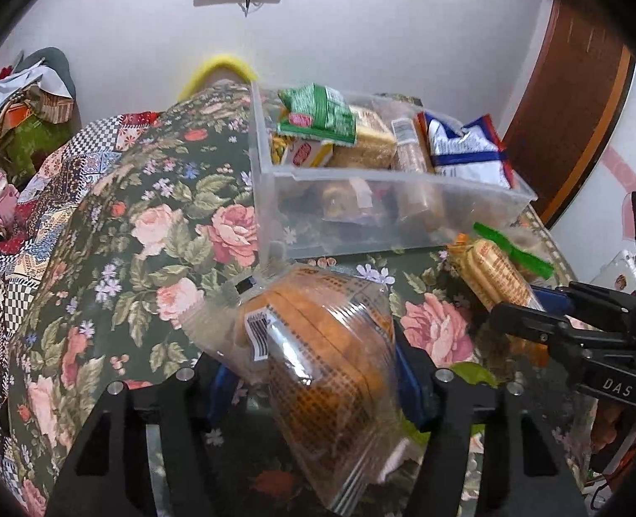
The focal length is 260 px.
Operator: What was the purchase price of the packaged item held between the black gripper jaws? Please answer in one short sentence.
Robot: The price cannot be determined from the photo.
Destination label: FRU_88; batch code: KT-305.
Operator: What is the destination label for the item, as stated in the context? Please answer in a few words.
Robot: FRU_88.
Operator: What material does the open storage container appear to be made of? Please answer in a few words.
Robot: Translucent plastic.
Operator: What's the depth of the spot at column 420, row 307 in this frame in centimeters? Format: JSON
Robot: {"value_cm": 15.8}
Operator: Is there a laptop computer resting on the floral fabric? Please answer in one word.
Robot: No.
